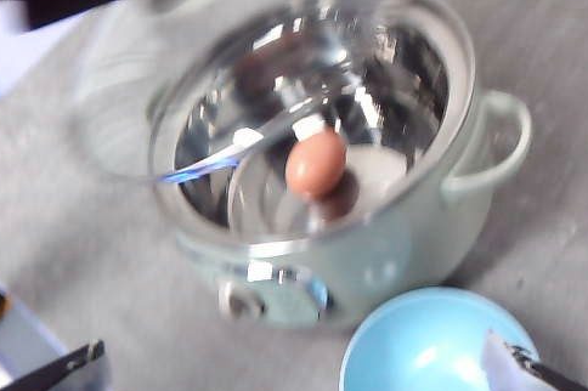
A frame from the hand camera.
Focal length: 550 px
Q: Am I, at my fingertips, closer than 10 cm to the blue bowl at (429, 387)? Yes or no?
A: No.
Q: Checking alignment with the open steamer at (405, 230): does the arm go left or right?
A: Right, I think.
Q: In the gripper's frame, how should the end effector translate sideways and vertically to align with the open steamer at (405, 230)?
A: It's 6.3 cm to the right and 3.6 cm down.
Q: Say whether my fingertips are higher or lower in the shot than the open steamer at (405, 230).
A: The fingertips are lower in the shot.
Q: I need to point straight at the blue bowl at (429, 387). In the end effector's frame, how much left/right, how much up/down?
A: The sideways and vertical offset from the gripper's axis to the blue bowl at (429, 387) is 8.8 cm to the right and 15.2 cm down.
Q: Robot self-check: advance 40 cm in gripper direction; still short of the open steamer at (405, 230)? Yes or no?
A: No.
